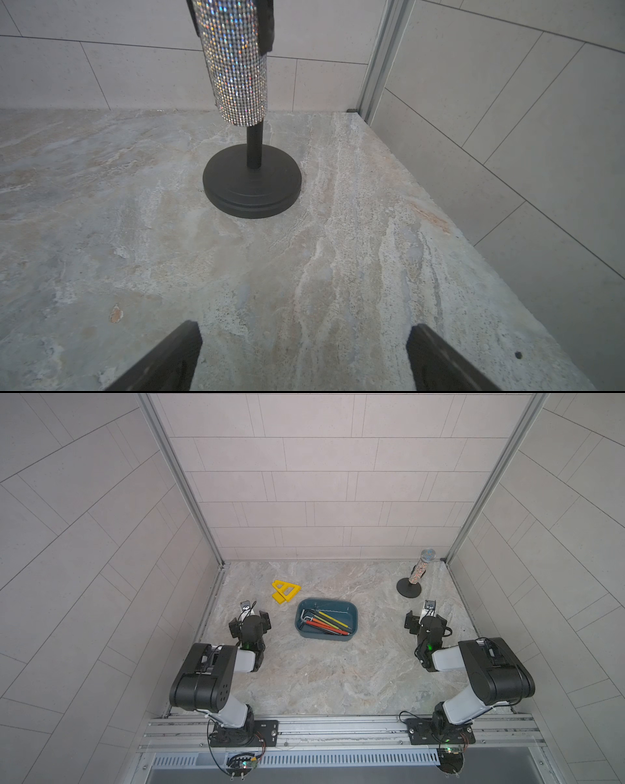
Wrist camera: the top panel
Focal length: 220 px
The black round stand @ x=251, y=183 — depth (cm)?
24.6 cm.
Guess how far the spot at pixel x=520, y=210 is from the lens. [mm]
244 mm.
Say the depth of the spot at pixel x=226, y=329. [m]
0.164 m.
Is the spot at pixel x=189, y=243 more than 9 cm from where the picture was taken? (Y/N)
Y.
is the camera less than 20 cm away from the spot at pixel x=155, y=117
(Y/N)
N.
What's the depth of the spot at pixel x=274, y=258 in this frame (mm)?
207 mm.
